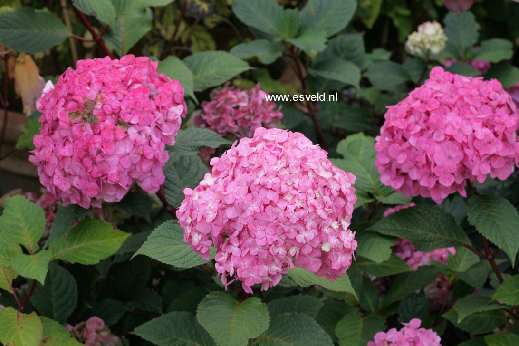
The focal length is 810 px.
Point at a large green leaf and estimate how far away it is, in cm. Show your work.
Location: (423, 228)
Edge pixels: (375, 223), (466, 234)
Size in the image = √((466 - 375)² + (234 - 223)²) = 92 px
Real size ≈ 9.5 cm
Distance = focal length · real size / size in the image = 810 · 9.5 / 92 = 83.6 cm
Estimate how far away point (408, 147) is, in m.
0.806
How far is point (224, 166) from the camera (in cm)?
71.0
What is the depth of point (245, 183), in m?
0.681
